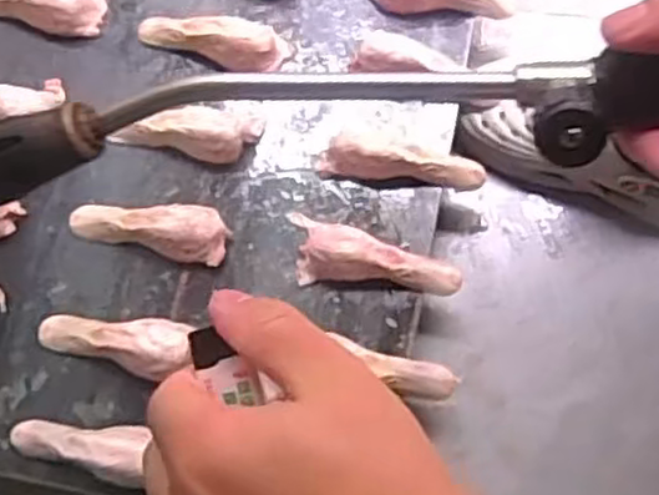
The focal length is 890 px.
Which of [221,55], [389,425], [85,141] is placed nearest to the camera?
[389,425]

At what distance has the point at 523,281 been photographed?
0.814m

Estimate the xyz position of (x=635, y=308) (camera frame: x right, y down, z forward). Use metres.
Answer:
(0.279, 0.055, 0.791)

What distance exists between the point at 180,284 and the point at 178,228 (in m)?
0.060

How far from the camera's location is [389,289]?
76.1 cm

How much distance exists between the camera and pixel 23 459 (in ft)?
2.463

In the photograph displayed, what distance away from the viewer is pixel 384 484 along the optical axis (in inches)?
10.61

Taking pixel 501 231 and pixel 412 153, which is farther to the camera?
pixel 501 231

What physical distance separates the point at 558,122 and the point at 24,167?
183 millimetres

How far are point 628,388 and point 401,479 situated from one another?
22.13 inches

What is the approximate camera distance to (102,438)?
715 millimetres

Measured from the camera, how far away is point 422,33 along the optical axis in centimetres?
83.0

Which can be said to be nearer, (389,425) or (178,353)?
(389,425)

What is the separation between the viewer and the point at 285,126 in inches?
31.55

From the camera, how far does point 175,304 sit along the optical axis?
77.7 centimetres

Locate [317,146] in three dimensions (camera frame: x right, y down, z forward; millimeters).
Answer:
(-10, -92, 801)

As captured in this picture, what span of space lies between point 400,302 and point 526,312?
12.8 cm

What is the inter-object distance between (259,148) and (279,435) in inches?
21.56

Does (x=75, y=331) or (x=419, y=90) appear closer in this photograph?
(x=419, y=90)

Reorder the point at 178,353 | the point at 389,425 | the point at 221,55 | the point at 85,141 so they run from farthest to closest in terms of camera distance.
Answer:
1. the point at 221,55
2. the point at 178,353
3. the point at 85,141
4. the point at 389,425

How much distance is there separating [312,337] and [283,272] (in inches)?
18.72

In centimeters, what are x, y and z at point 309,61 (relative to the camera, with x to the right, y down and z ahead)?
(-1.8, -17.2, 81.4)

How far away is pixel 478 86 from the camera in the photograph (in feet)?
0.944
